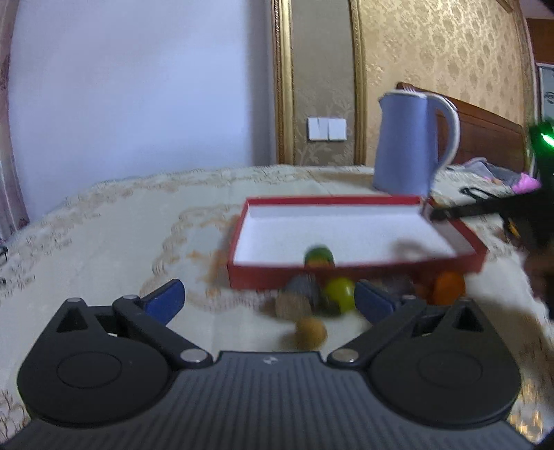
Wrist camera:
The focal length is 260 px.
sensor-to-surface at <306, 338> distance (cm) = 17.3
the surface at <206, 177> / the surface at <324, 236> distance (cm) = 43.2
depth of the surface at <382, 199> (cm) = 39.9
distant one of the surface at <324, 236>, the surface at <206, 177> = surface at <206, 177>
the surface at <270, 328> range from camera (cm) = 20.3
